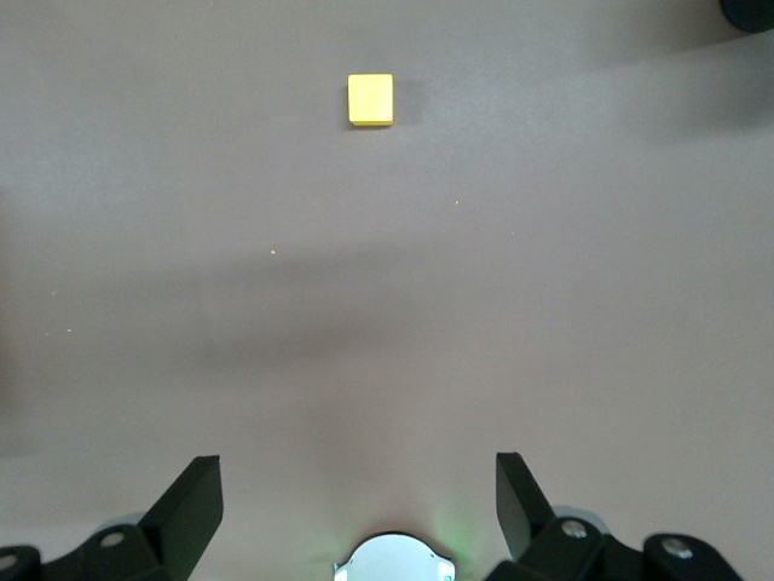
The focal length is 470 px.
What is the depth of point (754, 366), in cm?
63.4
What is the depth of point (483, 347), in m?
0.640
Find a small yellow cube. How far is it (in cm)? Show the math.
Position in the image: (369, 91)
Opposite edges: (370, 74), (370, 125)
Apparent span = 125 - 74 = 51 px
Physical span: about 5.4 cm
Depth = focal length * physical span / apparent span = 470 * 5.4 / 51 = 49.8 cm
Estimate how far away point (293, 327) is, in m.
0.641
